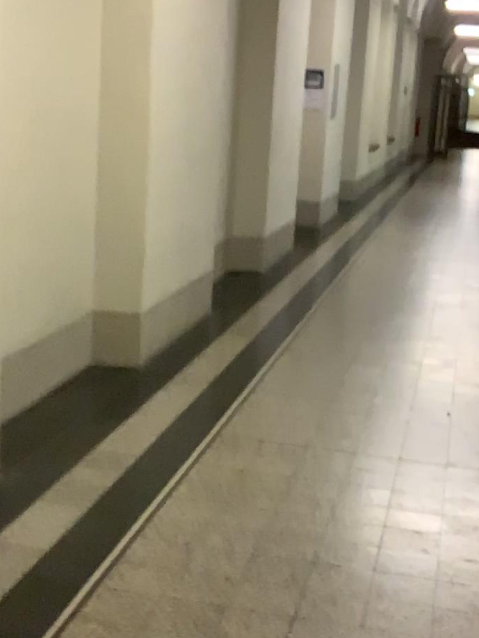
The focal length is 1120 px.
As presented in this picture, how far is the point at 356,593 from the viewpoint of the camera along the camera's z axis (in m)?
3.47

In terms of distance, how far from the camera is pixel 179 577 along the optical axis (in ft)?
11.5

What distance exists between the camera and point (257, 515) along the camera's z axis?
4.06 meters

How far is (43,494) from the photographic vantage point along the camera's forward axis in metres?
4.17

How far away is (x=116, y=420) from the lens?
4990 mm

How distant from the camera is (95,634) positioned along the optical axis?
3.11 metres
